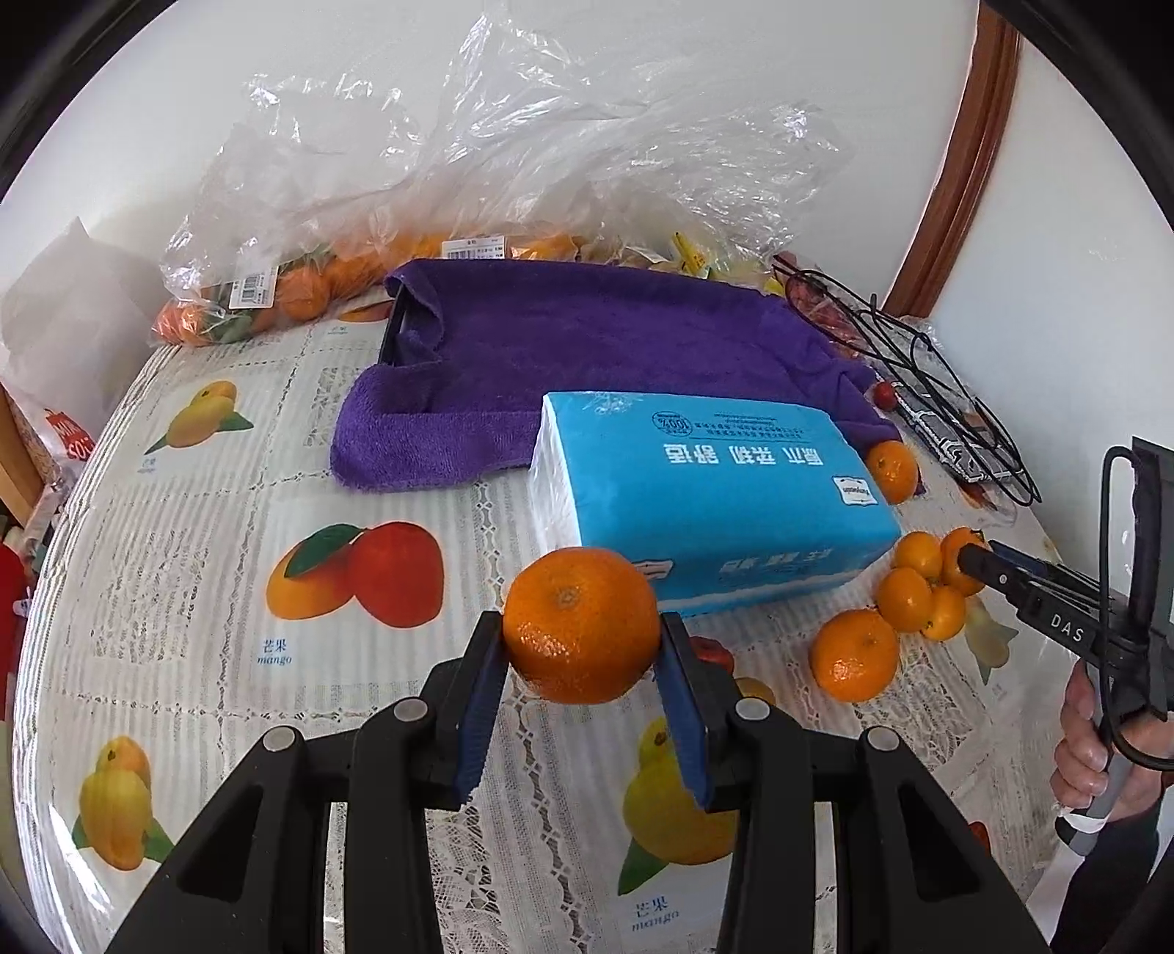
The depth of the purple towel at (511, 332) relative to the blue tissue pack, from the camera's perspective: farther.
Horizontally in the image, the purple towel at (511, 332) is, relative to the blue tissue pack, to the left.
direction to move the orange at (580, 624) to reach the fruit at (853, 657), left or right: right
Distance to the camera of the purple towel at (511, 332), compared with the fruit at (853, 657): farther.
the orange at (580, 624) is the destination; in depth from the camera, the blue tissue pack goes closer
The vertical direction in the picture that takes the purple towel at (511, 332) to the blue tissue pack is down.
In image terms, the vertical direction the fruit at (853, 657) must move to reach the blue tissue pack is up.
